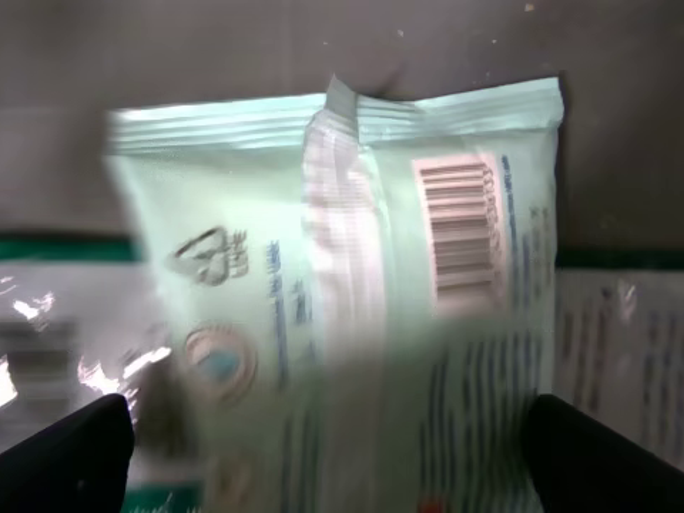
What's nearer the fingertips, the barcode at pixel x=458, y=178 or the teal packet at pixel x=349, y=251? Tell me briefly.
Pretty sure it's the teal packet.
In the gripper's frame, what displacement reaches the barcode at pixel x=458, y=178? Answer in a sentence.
Move the gripper 27 mm to the right, 45 mm up and 20 mm forward.
